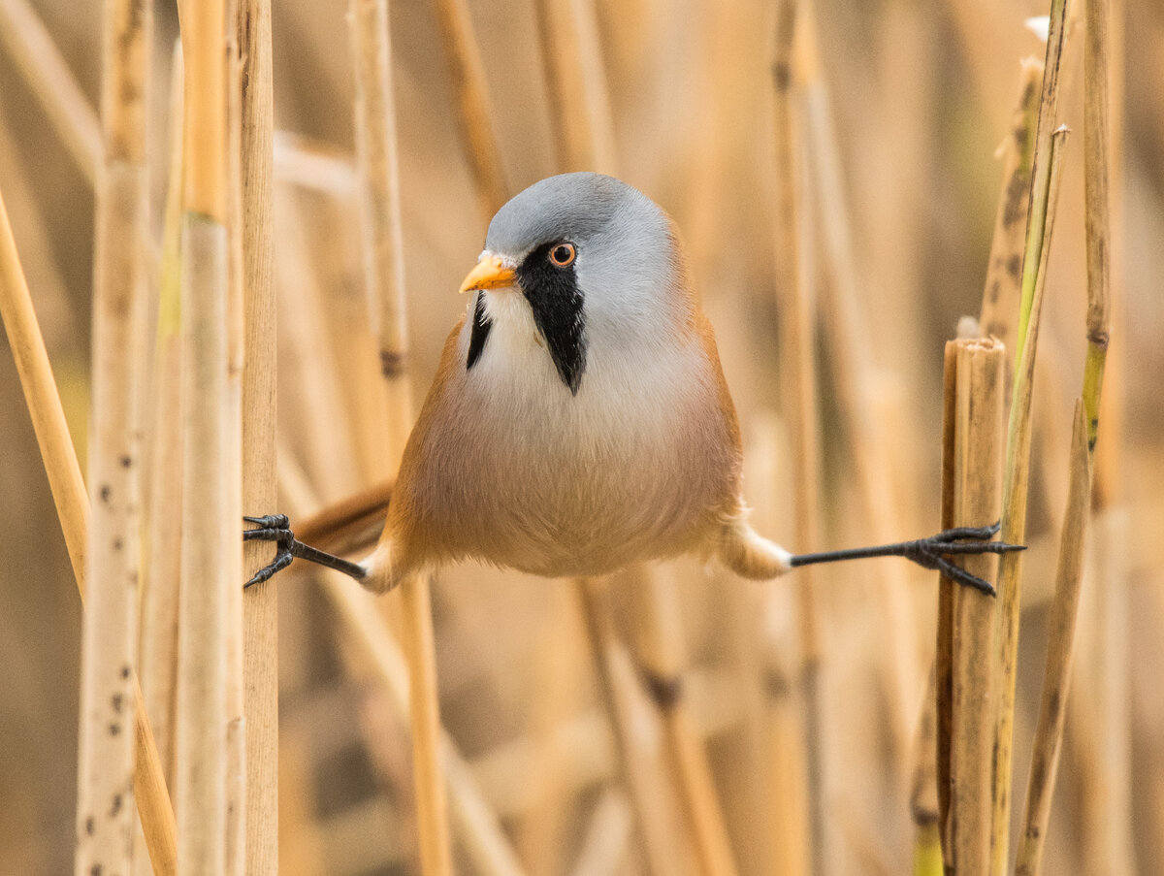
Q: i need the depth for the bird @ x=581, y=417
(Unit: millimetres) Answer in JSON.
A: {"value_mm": 236}
